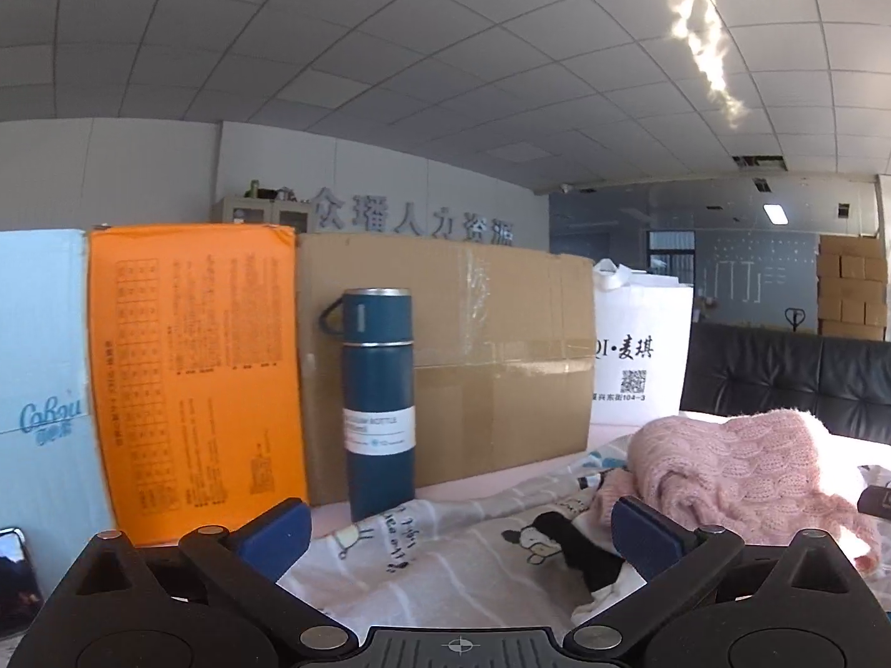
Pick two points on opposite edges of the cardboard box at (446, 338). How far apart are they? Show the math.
Real size: about 27.9 cm
Edge pixels: (442, 240), (454, 479)
Apparent size = sqrt((454 - 442)^2 + (479 - 240)^2) = 239 px
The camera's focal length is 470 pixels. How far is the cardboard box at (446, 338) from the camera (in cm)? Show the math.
Depth = focal length * real size / apparent size = 470 * 27.9 / 239 = 54.9 cm
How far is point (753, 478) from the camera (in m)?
0.28
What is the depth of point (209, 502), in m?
0.38
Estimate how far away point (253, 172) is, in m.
3.46
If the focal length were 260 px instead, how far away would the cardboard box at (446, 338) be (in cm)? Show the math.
Depth = focal length * real size / apparent size = 260 * 27.9 / 239 = 30.4 cm
